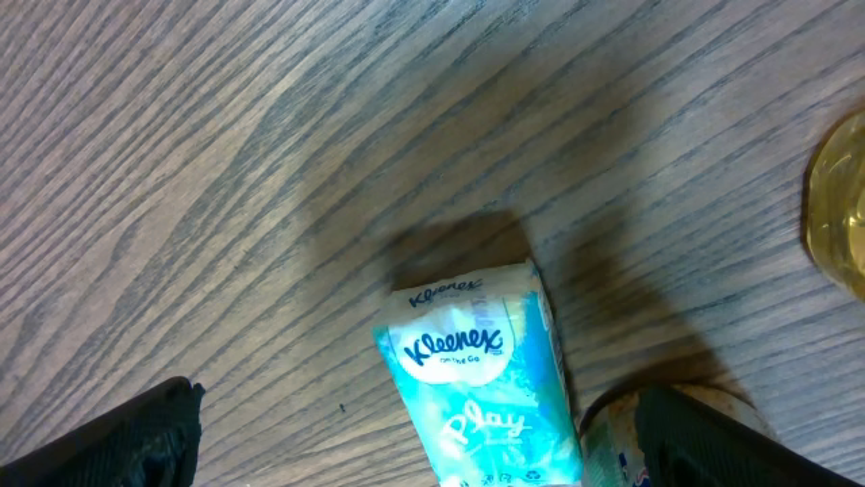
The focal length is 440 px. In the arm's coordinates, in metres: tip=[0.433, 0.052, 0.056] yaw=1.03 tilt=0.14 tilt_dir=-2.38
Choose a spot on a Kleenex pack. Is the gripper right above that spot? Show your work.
Kleenex pack: at (466, 342)
Going straight down, the gripper lands at: (445, 313)
Error right in the image: about 0.007 m
Error up in the image: about -0.008 m
Image right, in the arm's axes = (cos(yaw), sin(yaw)) = (cos(1.03), sin(1.03)) = (0.515, 0.857)
Image up, in the arm's axes = (-sin(yaw), cos(yaw)) = (-0.857, 0.515)
Move = error right * image right + error up * image up = 0.007 * (0.515, 0.857) + (-0.008) * (-0.857, 0.515) = (0.010, 0.002) m
New position = tip + move = (0.433, 0.052) + (0.010, 0.002) = (0.443, 0.054) m
Length of the move = sqrt(0.010^2 + 0.002^2) = 0.010 m
Lined up (within 0.02 m)? 0.010 < 0.02, so yes
